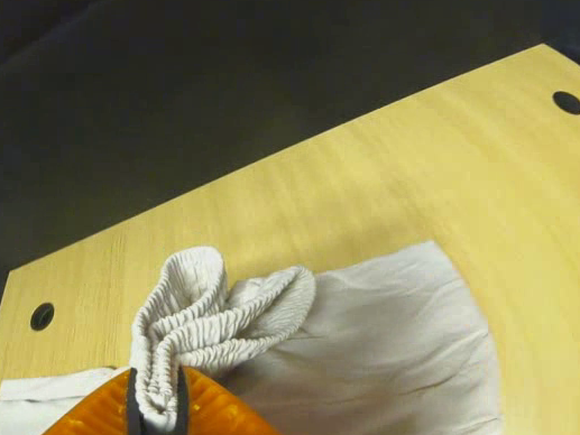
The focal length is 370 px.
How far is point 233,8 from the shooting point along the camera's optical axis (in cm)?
25.6

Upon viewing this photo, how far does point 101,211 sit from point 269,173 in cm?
20.2

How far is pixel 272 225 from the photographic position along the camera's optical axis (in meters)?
0.34

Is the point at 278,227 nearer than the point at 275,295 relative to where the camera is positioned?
No

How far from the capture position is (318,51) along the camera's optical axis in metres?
0.33

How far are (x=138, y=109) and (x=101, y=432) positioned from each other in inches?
12.27

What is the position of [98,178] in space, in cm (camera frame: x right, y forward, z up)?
(-20.3, 34.3, 4.9)

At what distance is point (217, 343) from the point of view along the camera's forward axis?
0.15 metres

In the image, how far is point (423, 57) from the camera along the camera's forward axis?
0.40 metres

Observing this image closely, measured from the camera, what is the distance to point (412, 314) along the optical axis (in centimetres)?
22.0

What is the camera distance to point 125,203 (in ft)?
1.25

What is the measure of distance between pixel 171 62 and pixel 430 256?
272 millimetres

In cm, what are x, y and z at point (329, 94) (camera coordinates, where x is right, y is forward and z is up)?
(5.4, 39.0, 15.4)

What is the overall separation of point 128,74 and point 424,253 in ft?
0.95

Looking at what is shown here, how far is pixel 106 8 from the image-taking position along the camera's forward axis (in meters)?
0.21

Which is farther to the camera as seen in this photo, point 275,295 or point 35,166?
point 35,166

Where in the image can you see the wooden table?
(551, 185)

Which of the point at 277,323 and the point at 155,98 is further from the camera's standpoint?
the point at 155,98
